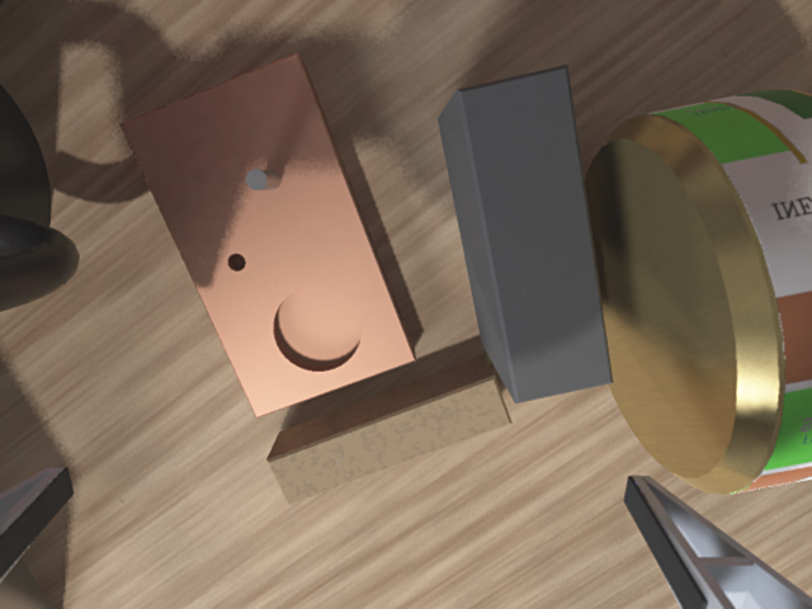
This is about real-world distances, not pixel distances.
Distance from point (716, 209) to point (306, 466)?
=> Approximately 0.122 metres
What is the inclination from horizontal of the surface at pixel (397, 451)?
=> Approximately 0°
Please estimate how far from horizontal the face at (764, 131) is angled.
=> Approximately 55°
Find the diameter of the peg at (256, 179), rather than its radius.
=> Approximately 0.005 metres
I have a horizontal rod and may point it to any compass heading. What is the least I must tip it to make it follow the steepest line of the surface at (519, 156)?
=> Approximately 0°
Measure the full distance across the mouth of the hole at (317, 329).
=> Approximately 0.026 metres
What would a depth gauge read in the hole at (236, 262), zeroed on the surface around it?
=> Approximately 0.007 metres
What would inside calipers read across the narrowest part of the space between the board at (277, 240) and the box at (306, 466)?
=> Approximately 0.010 metres
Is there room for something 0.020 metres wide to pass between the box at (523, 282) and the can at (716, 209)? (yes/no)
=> No
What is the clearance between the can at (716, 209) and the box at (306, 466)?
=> Approximately 0.029 metres
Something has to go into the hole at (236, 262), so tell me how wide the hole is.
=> Approximately 0.005 metres
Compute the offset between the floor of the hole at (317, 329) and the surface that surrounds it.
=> Approximately 0.005 metres
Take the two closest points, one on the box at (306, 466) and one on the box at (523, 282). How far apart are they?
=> Approximately 0.004 metres
